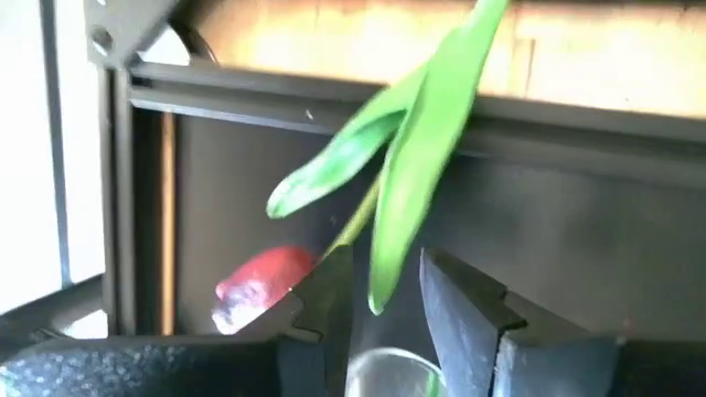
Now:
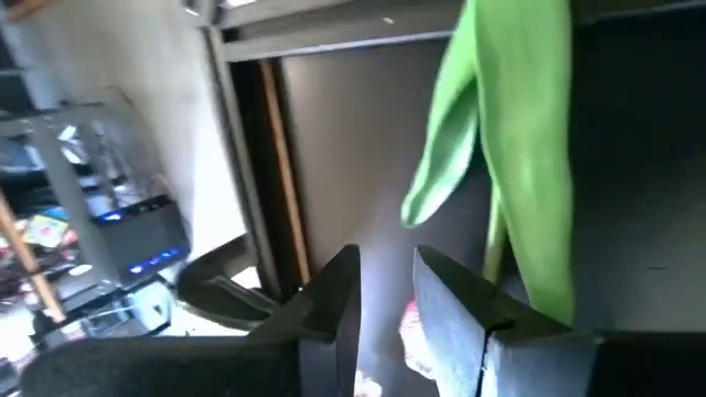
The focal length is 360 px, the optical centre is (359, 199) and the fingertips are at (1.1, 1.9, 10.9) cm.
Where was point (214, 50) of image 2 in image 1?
[117, 90]
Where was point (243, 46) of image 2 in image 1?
[156, 97]
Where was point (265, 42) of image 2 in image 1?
[184, 100]
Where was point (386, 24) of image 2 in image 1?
[306, 116]
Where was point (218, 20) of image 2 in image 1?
[132, 66]
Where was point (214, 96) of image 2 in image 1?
[105, 131]
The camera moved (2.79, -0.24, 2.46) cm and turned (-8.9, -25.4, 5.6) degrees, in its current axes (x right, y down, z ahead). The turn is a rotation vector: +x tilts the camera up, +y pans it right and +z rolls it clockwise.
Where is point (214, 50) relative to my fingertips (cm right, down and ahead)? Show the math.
Same point in image 1: (117, 90)
Lens distortion: small
Corrected for the turn = (117, 90) rotated by (8.9, 25.4, -5.6) degrees = (289, 64)
Disparity in x = 289 - 214 = 75 px
Pixels from centre = 289 - 359 = -70 px
Depth = (focal length × move right - pixels from centre × move ahead) / disparity = (360 × 2.79 - (-70) × 2.46) / 75 = (1004.4 - (-172.2)) / 75 = 1176.6 / 75 = 15.7 cm
Right of the camera = (x - centre x) × depth / focal length = (214 - 359) × 15.7 / 360 = -6.3 cm
Down from the camera = (y - centre y) × depth / focal length = (50 - 199) × 15.7 / 360 = -6.5 cm
From the fingertips = (right, down, depth) - fingertips = (-6.3, -6.5, 15.7) - (1.1, 1.9, 10.9) = (-7.4, -8.4, 4.8) cm
Would closing now pinch that exact spot? no
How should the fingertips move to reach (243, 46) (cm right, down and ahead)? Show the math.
Same point in image 1: (156, 97)
Lens distortion: small
Corrected for the turn = (156, 97) rotated by (8.9, 25.4, -5.6) degrees = (318, 63)
Disparity in x = 318 - 243 = 75 px
Pixels from centre = 318 - 359 = -41 px
Depth = (focal length × move right - pixels from centre × move ahead) / disparity = (360 × 2.79 - (-41) × 2.46) / 75 = (1004.4 - (-100.86)) / 75 = 1105.26 / 75 = 14.7 cm
Right of the camera = (x - centre x) × depth / focal length = (243 - 359) × 14.7 / 360 = -4.7 cm
Down from the camera = (y - centre y) × depth / focal length = (46 - 199) × 14.7 / 360 = -6.2 cm
From the fingertips = (right, down, depth) - fingertips = (-4.7, -6.2, 14.7) - (1.1, 1.9, 10.9) = (-5.8, -8.1, 3.8) cm
Would closing now pinch that exact spot? no
